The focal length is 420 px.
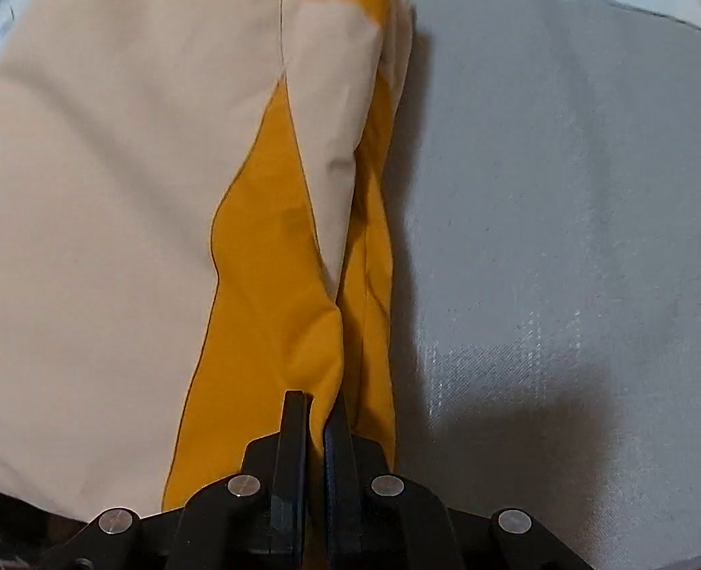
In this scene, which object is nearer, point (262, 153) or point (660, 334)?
point (262, 153)

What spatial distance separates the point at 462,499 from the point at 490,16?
11.84 inches

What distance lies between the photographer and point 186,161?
146 millimetres

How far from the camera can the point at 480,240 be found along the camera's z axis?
0.674ft

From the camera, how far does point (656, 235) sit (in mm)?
189

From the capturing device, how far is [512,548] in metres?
0.06

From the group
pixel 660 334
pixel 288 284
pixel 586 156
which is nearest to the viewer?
pixel 288 284

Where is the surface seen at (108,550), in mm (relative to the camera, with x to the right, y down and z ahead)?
(-39, 44, 50)

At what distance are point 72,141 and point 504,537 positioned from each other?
0.21 meters

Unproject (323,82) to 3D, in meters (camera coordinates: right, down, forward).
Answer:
(-0.009, -0.075, 0.141)

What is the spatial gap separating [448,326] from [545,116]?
0.14m

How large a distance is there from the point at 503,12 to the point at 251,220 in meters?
0.25

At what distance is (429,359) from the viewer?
7.75 inches

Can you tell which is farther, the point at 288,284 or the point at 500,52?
the point at 500,52

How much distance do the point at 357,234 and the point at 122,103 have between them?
12.1 cm

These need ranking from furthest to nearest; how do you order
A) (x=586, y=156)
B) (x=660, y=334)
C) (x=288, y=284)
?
(x=586, y=156), (x=660, y=334), (x=288, y=284)

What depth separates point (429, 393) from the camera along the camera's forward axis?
7.60 inches

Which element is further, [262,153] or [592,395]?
[592,395]

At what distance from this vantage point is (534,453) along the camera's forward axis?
0.584 ft

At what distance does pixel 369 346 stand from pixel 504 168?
0.14m

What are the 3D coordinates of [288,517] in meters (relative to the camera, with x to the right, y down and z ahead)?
(-0.011, 0.043, 0.067)

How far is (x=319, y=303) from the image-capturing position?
4.73 inches

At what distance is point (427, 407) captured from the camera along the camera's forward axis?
192 mm
